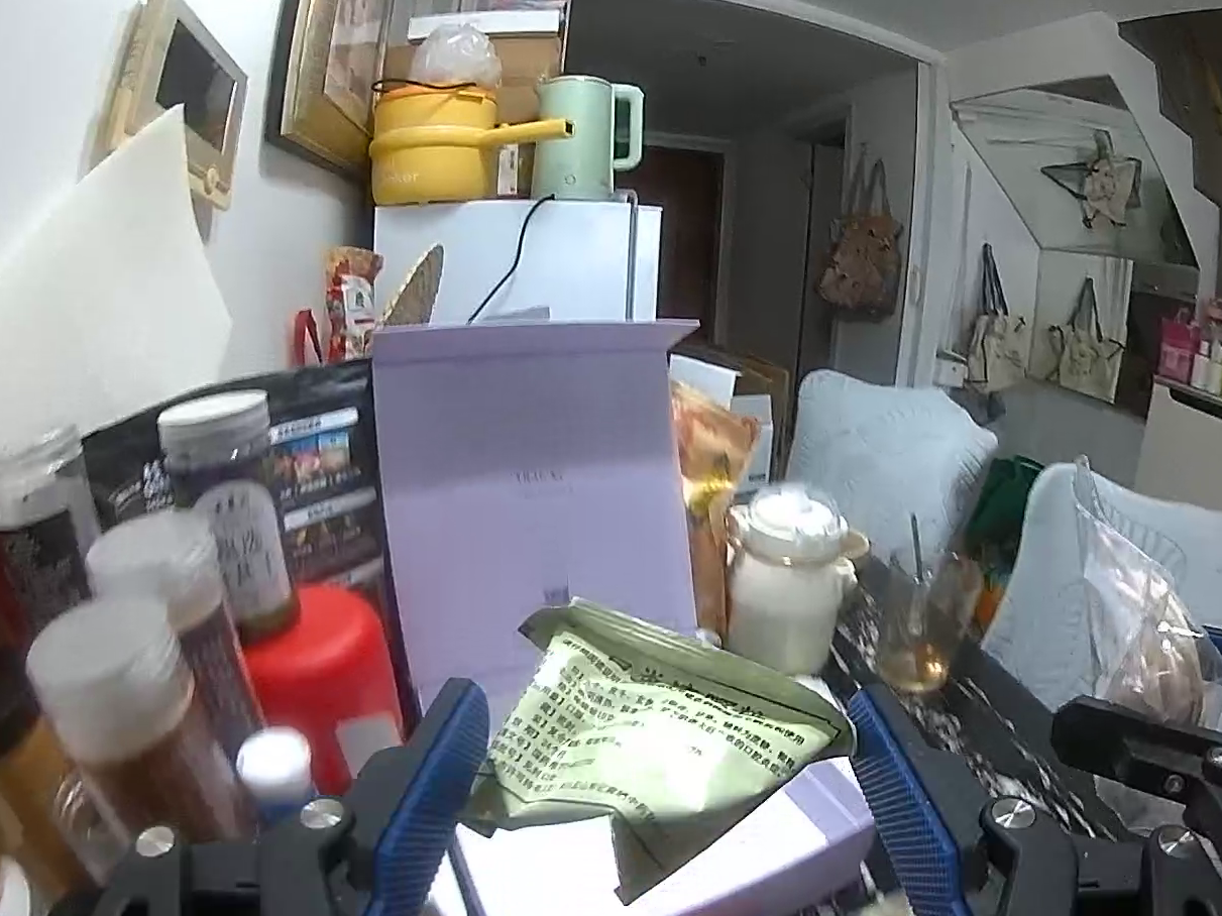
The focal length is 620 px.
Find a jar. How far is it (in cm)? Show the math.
Position in the image: (795, 546)
Opposite edges: (732, 558), (842, 596)
Apparent span = sqrt((842 - 732)^2 + (596 - 558)^2) = 116 px
Physical span ≈ 9.5 cm
Distance from the camera = focal length * physical span / apparent span = 620 * 9.5 / 116 = 50.8 cm
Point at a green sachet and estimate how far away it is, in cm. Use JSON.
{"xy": [661, 732], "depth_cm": 10.4}
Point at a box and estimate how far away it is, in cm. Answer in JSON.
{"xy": [526, 910], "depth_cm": 29.6}
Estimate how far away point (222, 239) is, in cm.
48.8
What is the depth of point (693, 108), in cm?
282.0
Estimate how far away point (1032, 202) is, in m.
1.846
